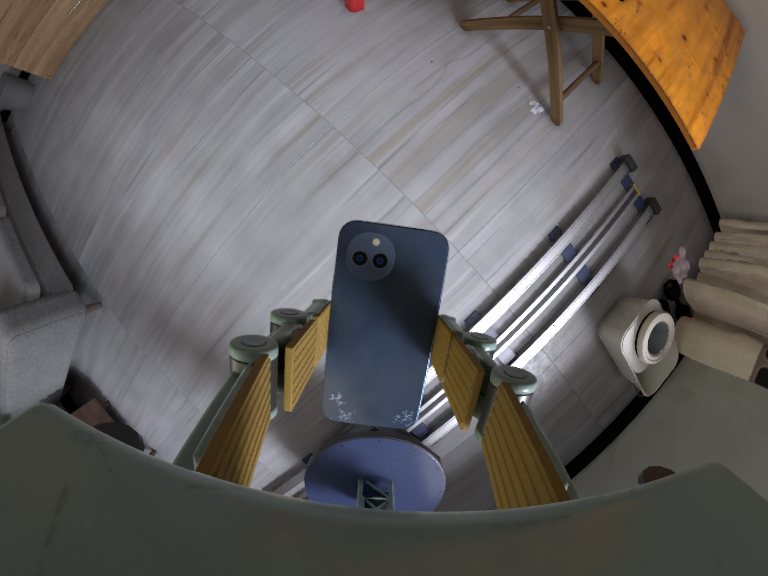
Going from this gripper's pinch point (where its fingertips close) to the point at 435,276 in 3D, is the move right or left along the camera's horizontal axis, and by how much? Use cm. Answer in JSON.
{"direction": "right", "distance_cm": 3.5}

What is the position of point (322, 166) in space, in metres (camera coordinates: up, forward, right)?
(0.409, 1.012, -0.207)

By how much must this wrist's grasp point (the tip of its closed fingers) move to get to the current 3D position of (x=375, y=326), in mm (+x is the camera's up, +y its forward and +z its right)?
(8, 15, -4)

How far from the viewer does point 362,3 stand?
85.9 centimetres

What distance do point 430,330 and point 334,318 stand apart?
0.065 m

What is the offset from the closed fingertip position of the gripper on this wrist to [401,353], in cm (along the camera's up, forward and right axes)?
(-1.2, 1.9, 1.3)

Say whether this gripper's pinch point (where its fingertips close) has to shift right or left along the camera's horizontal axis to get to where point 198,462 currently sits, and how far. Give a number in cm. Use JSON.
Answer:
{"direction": "left", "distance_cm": 3.9}

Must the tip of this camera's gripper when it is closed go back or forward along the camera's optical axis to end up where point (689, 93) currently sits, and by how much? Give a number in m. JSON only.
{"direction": "forward", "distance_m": 0.139}

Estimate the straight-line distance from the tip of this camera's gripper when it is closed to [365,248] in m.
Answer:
0.059

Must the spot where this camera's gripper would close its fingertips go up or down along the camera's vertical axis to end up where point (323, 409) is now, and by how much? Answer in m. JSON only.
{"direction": "down", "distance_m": 0.057}

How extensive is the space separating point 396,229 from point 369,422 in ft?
0.464

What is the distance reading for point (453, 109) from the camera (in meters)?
0.981

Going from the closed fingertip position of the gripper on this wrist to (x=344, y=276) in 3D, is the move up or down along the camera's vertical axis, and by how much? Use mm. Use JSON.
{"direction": "up", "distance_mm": 41}

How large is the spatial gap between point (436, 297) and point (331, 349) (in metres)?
0.080

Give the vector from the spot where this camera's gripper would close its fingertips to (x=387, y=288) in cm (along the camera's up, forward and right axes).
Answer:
(3.3, 1.1, 0.4)

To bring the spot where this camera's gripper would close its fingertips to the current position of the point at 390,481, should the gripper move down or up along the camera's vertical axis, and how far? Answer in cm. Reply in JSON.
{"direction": "down", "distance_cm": 61.2}

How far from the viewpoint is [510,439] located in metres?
0.092

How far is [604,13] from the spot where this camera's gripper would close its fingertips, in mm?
656

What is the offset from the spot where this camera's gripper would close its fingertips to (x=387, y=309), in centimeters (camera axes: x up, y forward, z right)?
(1.9, 1.3, 0.4)

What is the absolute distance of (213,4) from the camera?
0.856 metres
